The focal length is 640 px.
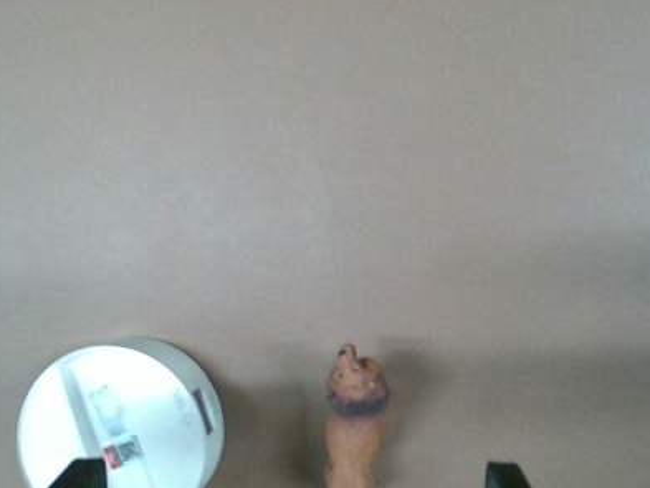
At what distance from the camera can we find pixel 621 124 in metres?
0.37

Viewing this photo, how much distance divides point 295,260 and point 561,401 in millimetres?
181

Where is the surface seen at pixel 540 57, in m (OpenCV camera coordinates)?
(0.127, -0.110, 0.376)

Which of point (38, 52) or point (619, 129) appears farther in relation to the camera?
point (38, 52)

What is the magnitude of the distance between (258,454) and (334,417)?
0.296 ft

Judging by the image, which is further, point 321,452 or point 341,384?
point 321,452

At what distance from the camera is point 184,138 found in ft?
1.33

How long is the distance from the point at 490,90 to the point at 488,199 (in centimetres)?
6.5

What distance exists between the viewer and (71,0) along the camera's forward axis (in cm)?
41.6

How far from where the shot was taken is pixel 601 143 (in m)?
0.37

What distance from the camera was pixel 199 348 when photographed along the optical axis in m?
0.41

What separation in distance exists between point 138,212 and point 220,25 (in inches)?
5.05

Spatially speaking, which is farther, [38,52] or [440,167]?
[38,52]

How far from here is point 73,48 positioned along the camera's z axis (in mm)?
416

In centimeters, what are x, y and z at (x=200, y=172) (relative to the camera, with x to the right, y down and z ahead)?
(-7.8, -4.4, 40.5)

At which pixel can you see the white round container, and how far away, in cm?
(143, 440), 37.6 cm

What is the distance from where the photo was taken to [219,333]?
40.5cm

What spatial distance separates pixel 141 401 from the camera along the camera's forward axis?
375 millimetres
